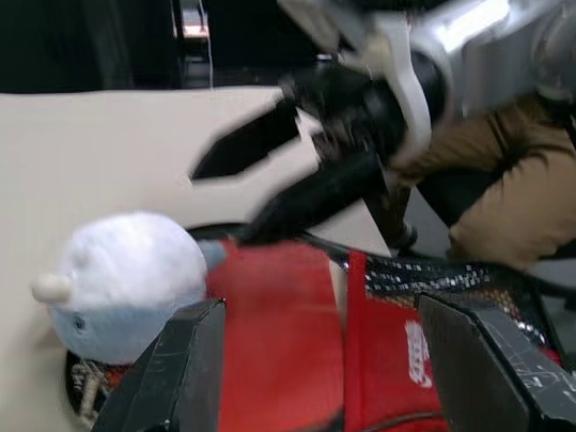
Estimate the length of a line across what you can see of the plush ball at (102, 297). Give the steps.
Actual size: about 8.6 cm
Edge pixels: (59, 337), (181, 226)
Size in the image = sqrt((181 - 59)^2 + (337 - 226)^2) = 165 px
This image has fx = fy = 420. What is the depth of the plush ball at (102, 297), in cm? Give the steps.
Distance = focal length * actual size / size in the image = 420 * 8.6 / 165 = 21.9 cm
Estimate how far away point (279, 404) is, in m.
0.227
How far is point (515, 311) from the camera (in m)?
0.279
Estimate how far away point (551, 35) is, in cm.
21.3
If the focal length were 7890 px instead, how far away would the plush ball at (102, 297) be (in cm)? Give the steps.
Distance = focal length * actual size / size in the image = 7890 * 8.6 / 165 = 411.2 cm
